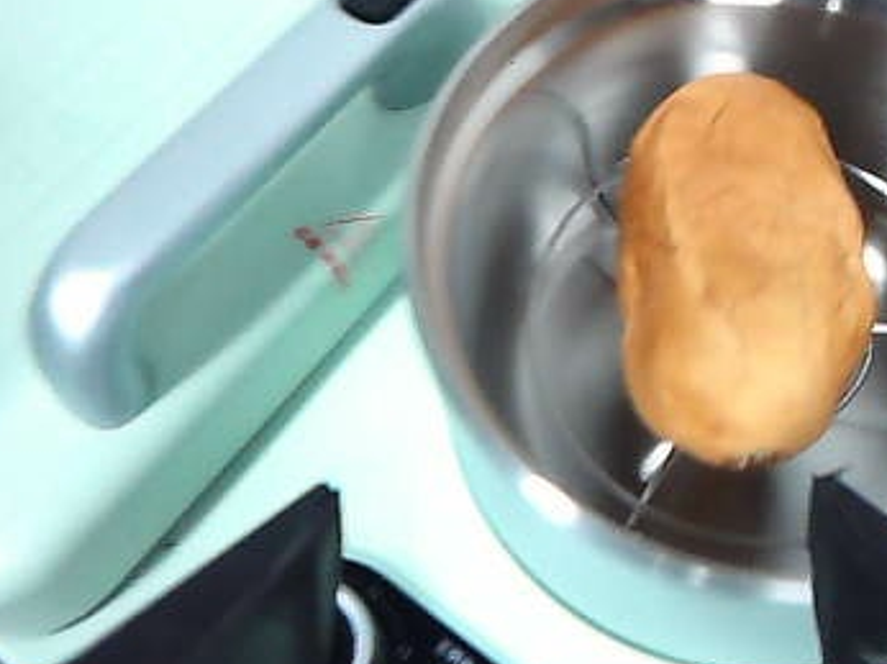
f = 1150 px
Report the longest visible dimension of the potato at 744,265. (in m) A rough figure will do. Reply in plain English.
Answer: Along its longest axis, the potato at 744,265 measures 0.09 metres.
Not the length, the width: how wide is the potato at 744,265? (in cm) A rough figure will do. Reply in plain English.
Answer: The width across the potato at 744,265 works out to 6 centimetres.
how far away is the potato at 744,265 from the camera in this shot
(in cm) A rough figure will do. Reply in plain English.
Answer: The depth of the potato at 744,265 is 23 centimetres.
